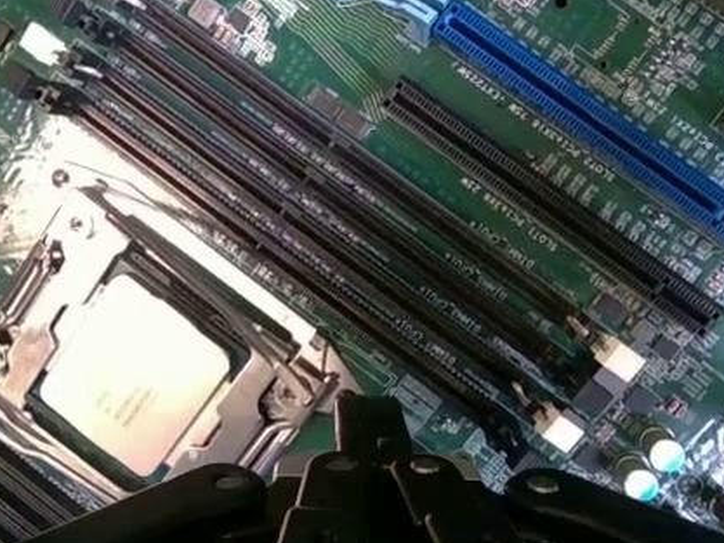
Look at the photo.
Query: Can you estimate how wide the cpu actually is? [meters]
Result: 0.038 m
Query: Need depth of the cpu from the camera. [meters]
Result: 0.174 m
